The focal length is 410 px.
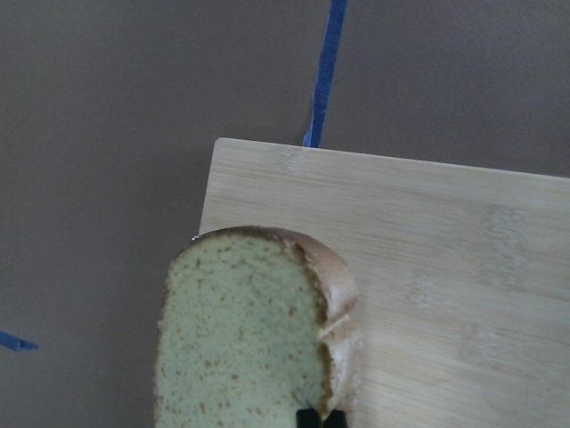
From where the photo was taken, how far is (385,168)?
0.713ft

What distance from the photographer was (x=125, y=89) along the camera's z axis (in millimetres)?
292

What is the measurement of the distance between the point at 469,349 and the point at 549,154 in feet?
0.344

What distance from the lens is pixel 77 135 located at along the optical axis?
30.3cm

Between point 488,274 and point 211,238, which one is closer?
point 211,238

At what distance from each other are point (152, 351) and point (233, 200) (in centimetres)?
11.8

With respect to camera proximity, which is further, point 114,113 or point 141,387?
point 114,113

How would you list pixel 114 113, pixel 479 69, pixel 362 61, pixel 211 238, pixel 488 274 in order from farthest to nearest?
pixel 114 113, pixel 362 61, pixel 479 69, pixel 488 274, pixel 211 238

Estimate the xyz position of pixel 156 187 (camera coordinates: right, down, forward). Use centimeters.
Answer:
(-8.8, -1.7, 27.8)

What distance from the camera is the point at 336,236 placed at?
0.729ft

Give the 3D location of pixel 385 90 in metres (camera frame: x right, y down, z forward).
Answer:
(0.056, -0.069, 0.234)

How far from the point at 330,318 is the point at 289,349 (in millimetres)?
18

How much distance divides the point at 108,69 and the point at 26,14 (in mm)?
100

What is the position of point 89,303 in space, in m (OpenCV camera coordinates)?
(-0.139, 0.064, 0.291)

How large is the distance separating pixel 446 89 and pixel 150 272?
0.703ft

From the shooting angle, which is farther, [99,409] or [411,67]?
[99,409]

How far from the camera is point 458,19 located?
224mm

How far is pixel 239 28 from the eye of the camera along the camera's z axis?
266mm

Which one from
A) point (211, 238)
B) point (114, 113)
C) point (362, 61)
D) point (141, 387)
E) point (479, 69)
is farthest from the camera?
point (114, 113)

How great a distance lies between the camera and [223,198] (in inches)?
9.64

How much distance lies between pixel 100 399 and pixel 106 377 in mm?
16

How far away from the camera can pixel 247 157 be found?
0.242 meters

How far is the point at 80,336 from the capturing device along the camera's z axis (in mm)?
291
